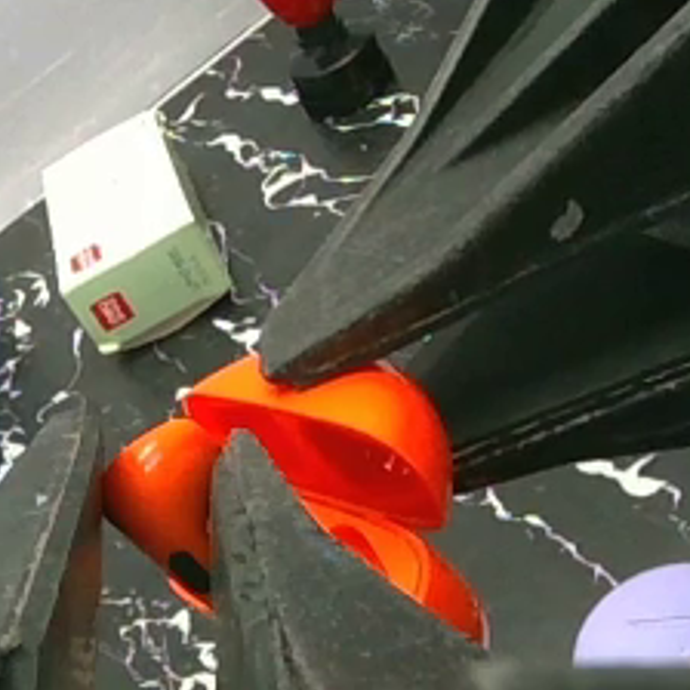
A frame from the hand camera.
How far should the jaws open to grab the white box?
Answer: 5.7 cm.
